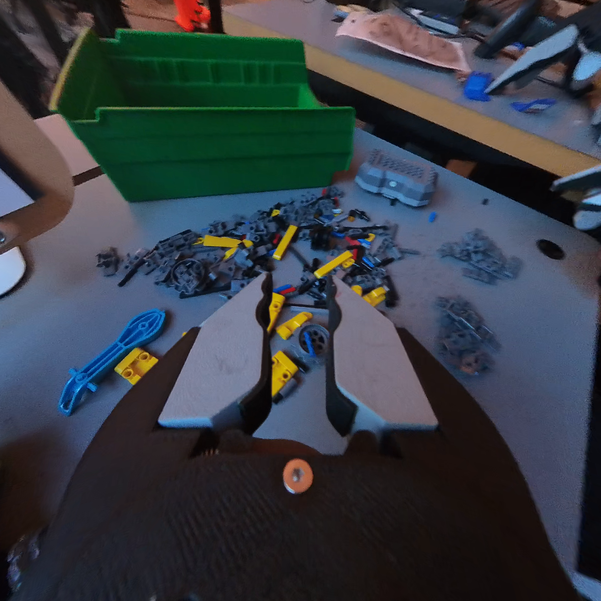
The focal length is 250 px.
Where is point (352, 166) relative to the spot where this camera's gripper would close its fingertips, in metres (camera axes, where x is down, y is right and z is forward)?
(-0.193, 0.081, 0.241)

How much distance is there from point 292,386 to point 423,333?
14.4 cm

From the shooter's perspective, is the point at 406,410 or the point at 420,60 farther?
the point at 420,60

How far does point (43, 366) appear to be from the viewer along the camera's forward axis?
0.20 meters

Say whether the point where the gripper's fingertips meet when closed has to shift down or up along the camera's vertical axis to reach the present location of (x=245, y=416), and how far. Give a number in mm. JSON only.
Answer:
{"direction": "down", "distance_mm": 47}

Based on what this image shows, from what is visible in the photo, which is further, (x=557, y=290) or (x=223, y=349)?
(x=557, y=290)

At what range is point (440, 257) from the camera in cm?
31.1

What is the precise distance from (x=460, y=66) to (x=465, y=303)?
0.42 meters

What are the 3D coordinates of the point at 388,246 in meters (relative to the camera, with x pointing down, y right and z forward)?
(-0.065, 0.107, 0.306)

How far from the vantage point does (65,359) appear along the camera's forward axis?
0.679ft

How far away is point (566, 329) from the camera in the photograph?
0.897 feet

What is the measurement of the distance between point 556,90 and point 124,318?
28.25 inches

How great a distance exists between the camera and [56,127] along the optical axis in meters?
0.37

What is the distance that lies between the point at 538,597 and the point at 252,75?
52.8 centimetres

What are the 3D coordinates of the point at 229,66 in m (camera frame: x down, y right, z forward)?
(-0.341, -0.103, 0.368)

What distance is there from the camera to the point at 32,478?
0.17 m

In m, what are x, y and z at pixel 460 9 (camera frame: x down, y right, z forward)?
(-0.667, 0.367, 0.579)

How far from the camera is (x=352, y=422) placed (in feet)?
0.23

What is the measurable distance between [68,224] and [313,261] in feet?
0.90

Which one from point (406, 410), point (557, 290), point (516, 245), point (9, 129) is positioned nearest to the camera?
point (406, 410)

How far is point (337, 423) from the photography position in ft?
0.25

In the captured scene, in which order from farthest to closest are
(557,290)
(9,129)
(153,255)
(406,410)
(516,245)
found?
(516,245) → (557,290) → (153,255) → (9,129) → (406,410)

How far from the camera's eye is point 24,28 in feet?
6.76

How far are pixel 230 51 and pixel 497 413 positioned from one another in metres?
0.54

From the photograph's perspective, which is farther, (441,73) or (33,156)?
(441,73)

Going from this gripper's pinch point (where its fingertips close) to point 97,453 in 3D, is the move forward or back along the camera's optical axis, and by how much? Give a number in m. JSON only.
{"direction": "back", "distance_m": 0.095}

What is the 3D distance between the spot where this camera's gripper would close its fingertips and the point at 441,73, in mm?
497
